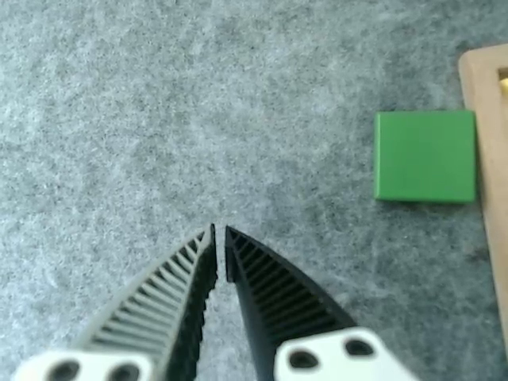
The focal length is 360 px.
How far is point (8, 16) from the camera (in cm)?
18.4
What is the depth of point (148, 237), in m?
0.158
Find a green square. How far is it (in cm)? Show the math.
Position in the image: (425, 155)
Opposite edges: (426, 111), (426, 201)
Apparent span = 201 - 111 = 90 px
Physical span ~ 3.3 cm
Depth = focal length * physical span / apparent span = 360 * 3.3 / 90 = 13.2 cm
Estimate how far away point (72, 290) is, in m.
0.163
